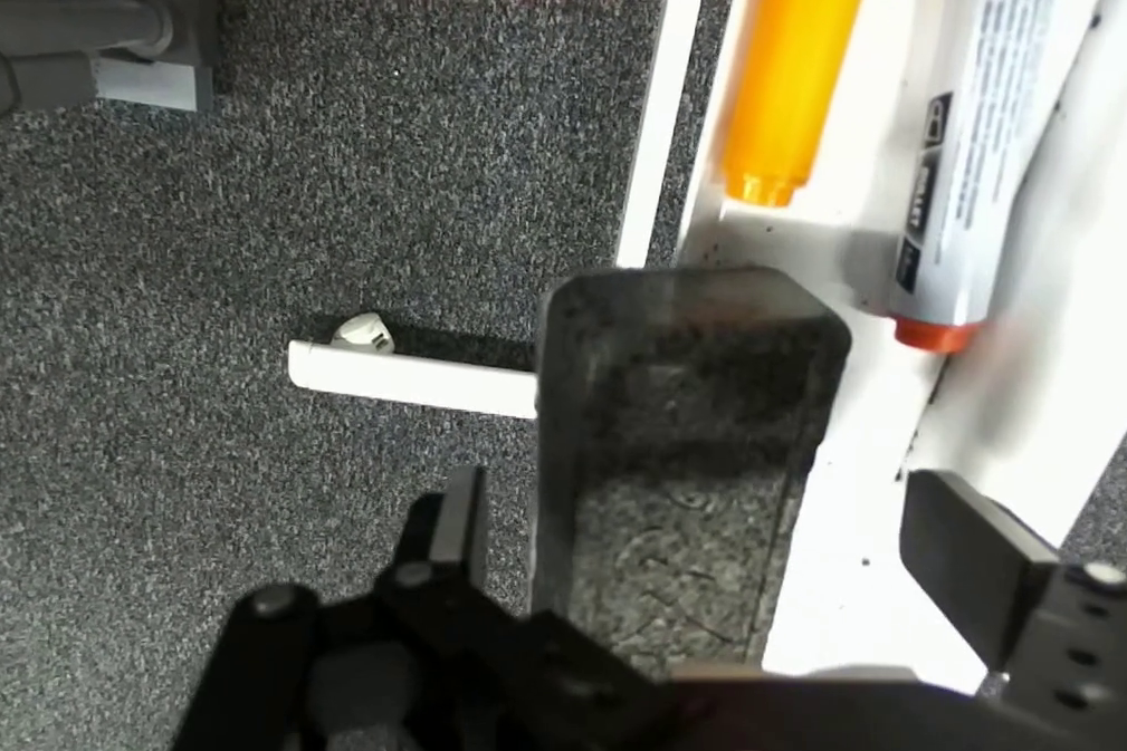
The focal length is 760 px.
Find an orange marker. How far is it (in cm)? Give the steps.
Location: (777, 171)
Endpoints: (740, 83), (828, 108)
Apparent size = sqrt((828 - 740)^2 + (108 - 83)^2) = 91 px
Physical size ≈ 1.6 cm
Distance = focal length * physical size / apparent size = 760 * 1.6 / 91 = 13.4 cm
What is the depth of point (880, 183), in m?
0.146
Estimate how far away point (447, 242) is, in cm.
95.6
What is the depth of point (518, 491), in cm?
112.8
